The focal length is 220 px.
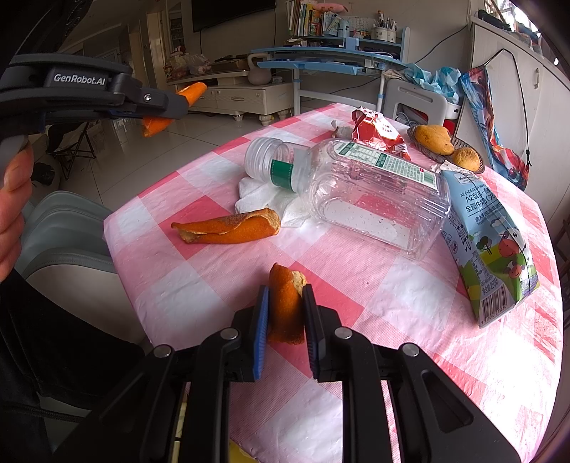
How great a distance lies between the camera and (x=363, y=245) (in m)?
0.156

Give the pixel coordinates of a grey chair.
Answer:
(64, 242)

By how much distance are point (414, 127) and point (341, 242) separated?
0.959ft

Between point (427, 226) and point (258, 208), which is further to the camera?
point (258, 208)

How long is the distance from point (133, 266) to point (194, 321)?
73mm

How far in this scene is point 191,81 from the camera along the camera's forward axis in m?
1.546

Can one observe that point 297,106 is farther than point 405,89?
Yes

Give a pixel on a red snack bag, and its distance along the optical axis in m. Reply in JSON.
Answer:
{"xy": [378, 132], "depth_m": 0.230}

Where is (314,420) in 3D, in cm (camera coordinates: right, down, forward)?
(1.4, 8.9, 8.0)

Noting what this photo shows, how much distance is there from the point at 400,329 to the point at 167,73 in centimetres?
297.7

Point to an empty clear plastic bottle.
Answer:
(363, 192)

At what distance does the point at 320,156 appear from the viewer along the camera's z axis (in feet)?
0.471

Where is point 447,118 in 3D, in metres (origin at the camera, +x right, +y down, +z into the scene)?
(0.767, -0.568, 0.703)

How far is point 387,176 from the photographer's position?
0.122 metres

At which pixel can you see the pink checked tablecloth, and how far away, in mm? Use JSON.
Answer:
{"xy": [356, 285], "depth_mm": 134}

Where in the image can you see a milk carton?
[488,242]

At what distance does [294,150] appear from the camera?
0.162 metres

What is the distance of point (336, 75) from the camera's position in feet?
3.710

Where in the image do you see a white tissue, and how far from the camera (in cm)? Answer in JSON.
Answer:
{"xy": [257, 199], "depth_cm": 17.7}

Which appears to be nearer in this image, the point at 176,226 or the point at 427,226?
the point at 427,226

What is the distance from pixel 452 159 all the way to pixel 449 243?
0.620 ft

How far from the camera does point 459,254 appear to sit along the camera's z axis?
134 millimetres

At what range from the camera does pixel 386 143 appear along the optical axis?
23.0 cm
